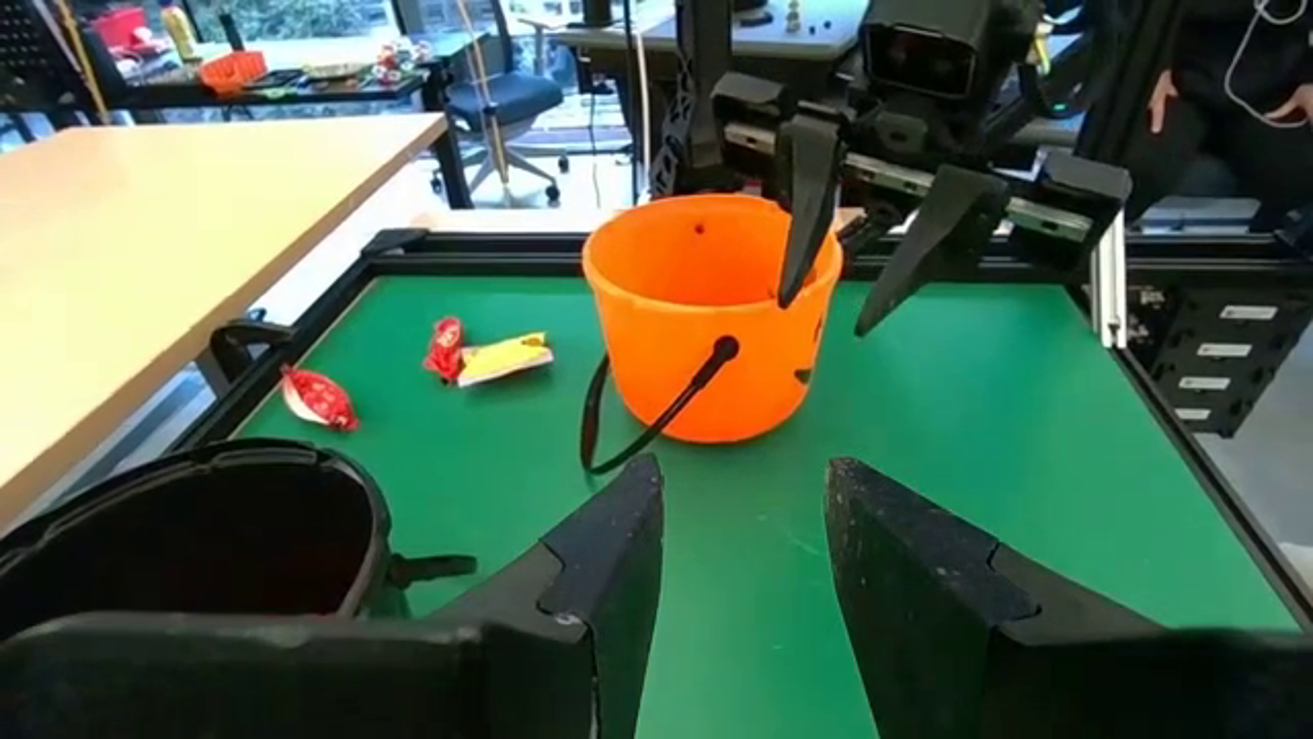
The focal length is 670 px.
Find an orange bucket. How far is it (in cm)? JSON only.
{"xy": [686, 255], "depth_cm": 54.9}
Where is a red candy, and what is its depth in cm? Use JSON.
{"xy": [316, 399], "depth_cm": 53.7}
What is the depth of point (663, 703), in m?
0.346
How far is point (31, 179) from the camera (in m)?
1.002
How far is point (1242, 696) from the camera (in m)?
0.035
